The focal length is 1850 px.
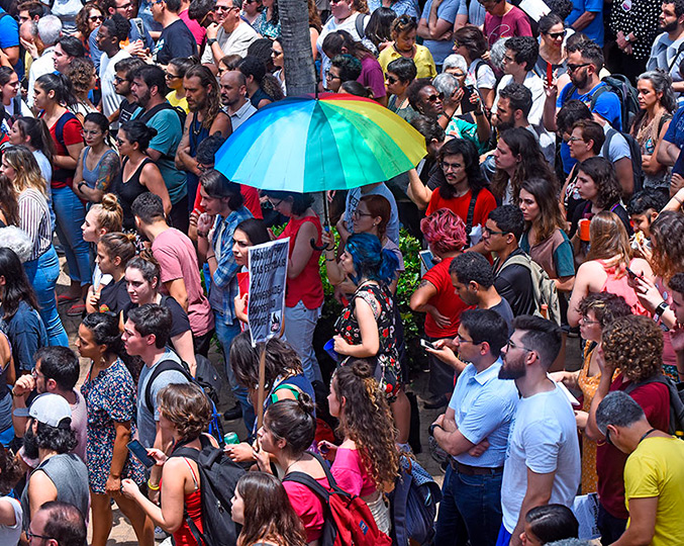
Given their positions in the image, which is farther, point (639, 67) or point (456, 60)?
point (639, 67)

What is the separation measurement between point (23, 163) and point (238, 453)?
23.3 ft

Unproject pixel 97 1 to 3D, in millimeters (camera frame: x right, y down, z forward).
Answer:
(-3533, -3920, 26719)

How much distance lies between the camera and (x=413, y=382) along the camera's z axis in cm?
1706

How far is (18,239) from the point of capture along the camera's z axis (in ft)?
51.2

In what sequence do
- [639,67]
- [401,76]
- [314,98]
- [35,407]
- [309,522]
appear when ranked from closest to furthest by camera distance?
[309,522] < [35,407] < [314,98] < [401,76] < [639,67]

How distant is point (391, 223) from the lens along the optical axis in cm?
1512

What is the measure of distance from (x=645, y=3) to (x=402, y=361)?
35.2ft

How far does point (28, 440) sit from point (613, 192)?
5.37 m

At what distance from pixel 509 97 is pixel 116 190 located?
153 inches

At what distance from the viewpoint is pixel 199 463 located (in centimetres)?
1006

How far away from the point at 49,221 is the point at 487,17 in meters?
8.22

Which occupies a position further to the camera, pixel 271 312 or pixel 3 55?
pixel 3 55

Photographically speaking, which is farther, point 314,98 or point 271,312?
point 314,98

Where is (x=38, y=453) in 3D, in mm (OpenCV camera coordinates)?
(-1856, 1104, 11320)

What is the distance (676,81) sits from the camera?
19094mm

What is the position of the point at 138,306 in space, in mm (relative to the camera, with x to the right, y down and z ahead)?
(-1384, 231, 12602)

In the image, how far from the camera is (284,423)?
9680 mm

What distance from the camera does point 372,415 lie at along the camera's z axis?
10.4m

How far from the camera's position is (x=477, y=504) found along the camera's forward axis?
10.7m

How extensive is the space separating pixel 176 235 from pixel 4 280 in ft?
5.24

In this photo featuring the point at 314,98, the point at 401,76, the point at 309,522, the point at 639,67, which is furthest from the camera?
the point at 639,67

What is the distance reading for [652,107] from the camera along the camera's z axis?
56.2ft
